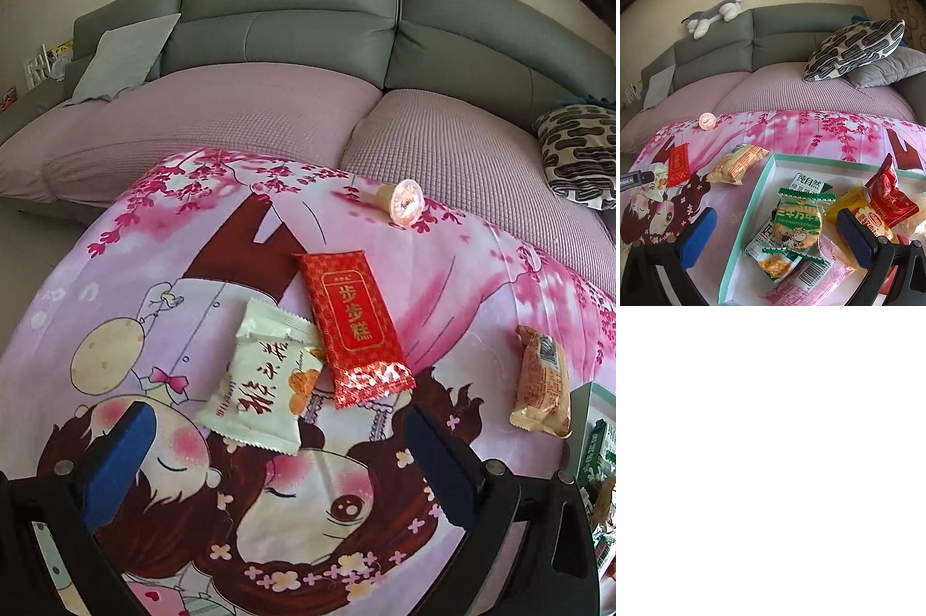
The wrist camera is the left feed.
Could you tell me the width of the white snack packet at pixel (266, 386) (mm)? Leave out the unit.
52

Identify the one closer to the camera: the small round jelly cup at pixel (405, 201) or the red packet at pixel (351, 323).
red packet

What's the distance between the red packet at pixel (351, 323) and the small round jelly cup at pixel (405, 201) (mm)? Leave out the unit.
140

